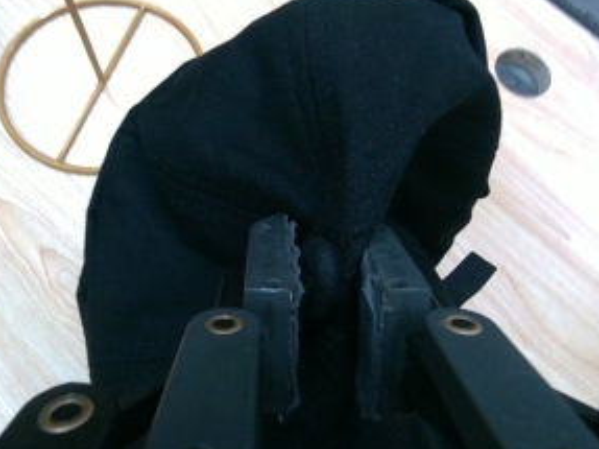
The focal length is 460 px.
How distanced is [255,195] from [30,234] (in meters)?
0.261

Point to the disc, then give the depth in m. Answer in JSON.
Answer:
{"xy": [522, 72], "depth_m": 0.398}

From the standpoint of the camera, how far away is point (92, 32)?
35.6cm

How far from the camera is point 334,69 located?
0.094 metres

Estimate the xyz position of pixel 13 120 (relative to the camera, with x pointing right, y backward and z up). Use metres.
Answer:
(-0.212, -0.324, 0.077)

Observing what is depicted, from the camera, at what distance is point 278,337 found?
3.06 inches

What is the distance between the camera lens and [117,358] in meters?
0.130

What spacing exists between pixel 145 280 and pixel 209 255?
2.2 cm

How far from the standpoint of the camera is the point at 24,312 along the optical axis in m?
0.284

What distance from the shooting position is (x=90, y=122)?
1.086 feet

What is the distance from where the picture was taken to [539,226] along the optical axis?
1.154ft

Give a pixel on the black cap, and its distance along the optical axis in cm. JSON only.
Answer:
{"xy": [297, 151], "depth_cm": 10.0}

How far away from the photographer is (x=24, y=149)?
0.316 metres

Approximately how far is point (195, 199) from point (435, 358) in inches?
3.06

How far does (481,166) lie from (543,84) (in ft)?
1.013

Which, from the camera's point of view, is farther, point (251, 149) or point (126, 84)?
point (126, 84)

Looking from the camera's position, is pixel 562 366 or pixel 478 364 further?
pixel 562 366

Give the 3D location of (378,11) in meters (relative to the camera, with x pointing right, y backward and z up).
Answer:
(0.018, -0.104, 0.049)

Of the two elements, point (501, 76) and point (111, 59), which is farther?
point (501, 76)
